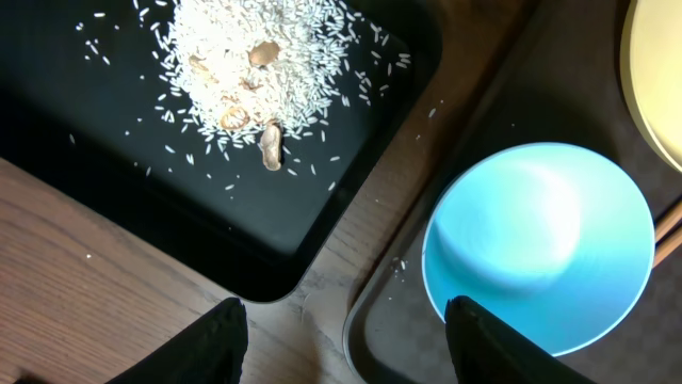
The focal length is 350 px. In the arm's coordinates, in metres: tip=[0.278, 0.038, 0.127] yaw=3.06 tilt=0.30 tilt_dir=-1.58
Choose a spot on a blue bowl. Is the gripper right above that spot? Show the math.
Blue bowl: at (538, 241)
Where the gripper would land: (346, 212)
Error right in the picture ~ 0.126 m
Error up in the picture ~ -0.017 m
Picture right, in the arm's axes = (cos(yaw), sin(yaw)) = (cos(3.06), sin(3.06)) = (-0.997, 0.082)
Picture up, in the arm's axes = (-sin(yaw), cos(yaw)) = (-0.082, -0.997)
Move = error right * picture right + error up * picture up = 0.126 * (-0.997, 0.082) + (-0.017) * (-0.082, -0.997) = (-0.124, 0.027) m
New position = tip + move = (0.278, 0.038) + (-0.124, 0.027) = (0.154, 0.065) m
Distance to move = sqrt((-0.124)**2 + 0.027**2) = 0.127 m
Lined up (within 0.02 m)? 0.127 >= 0.02, so no
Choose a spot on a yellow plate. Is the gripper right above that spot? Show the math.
Yellow plate: at (652, 31)
Where the gripper would land: (346, 212)
Error right in the picture ~ 0.172 m
Error up in the picture ~ 0.110 m
Picture right, in the arm's axes = (cos(yaw), sin(yaw)) = (cos(3.06), sin(3.06)) = (-0.997, 0.082)
Picture up, in the arm's axes = (-sin(yaw), cos(yaw)) = (-0.082, -0.997)
Move = error right * picture right + error up * picture up = 0.172 * (-0.997, 0.082) + 0.110 * (-0.082, -0.997) = (-0.181, -0.096) m
New position = tip + move = (0.278, 0.038) + (-0.181, -0.096) = (0.097, -0.058) m
Distance to move = sqrt((-0.181)**2 + (-0.096)**2) = 0.205 m
Lined up (within 0.02 m)? 0.205 >= 0.02, so no
